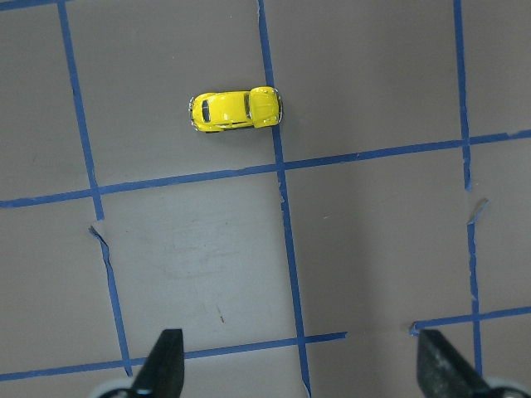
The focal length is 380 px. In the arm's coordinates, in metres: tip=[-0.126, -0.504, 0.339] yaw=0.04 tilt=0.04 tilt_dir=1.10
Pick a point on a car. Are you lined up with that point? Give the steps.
Car: pixel (236, 109)
Going straight down, the gripper lands at: (274, 223)
Offset right in the image ~ -0.041 m
Offset up in the image ~ 0.142 m
Image right, in the arm's axes = (cos(yaw), sin(yaw)) = (cos(0.04), sin(0.04)) = (0.999, 0.040)
Image up, in the arm's axes = (-sin(yaw), cos(yaw)) = (-0.040, 0.999)
Move = offset right * image right + offset up * image up = -0.041 * (0.999, 0.040) + 0.142 * (-0.040, 0.999) = (-0.047, 0.140) m
Goal = tip + move = (-0.126, -0.504) + (-0.047, 0.140) = (-0.173, -0.364) m
Distance to move = sqrt((-0.047)**2 + 0.140**2) = 0.148 m
Lined up (within 0.02 m)? 0.148 >= 0.02, so no
